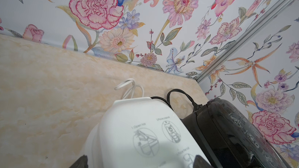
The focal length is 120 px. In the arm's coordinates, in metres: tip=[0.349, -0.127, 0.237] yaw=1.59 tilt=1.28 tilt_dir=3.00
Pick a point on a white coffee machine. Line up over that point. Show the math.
White coffee machine: at (138, 135)
Spot straight below the gripper: (141, 163)
Gap right in the picture ≈ -0.006 m
Gap up in the picture ≈ 0.018 m
Picture right, in the arm's axes = (cos(yaw), sin(yaw)) = (cos(1.59), sin(1.59)) = (-0.019, 1.000)
Picture up, in the arm's axes = (-sin(yaw), cos(yaw)) = (-1.000, -0.019)
Move = gap right × picture right + gap up × picture up = -0.006 × (-0.019, 1.000) + 0.018 × (-1.000, -0.019) = (-0.018, -0.006) m
Goal = tip + move = (0.349, -0.127) + (-0.018, -0.006) = (0.331, -0.133) m
Distance to move = √((-0.018)² + (-0.006)²) = 0.019 m
Lined up before moving (within 0.02 m)? 0.019 < 0.02, so yes
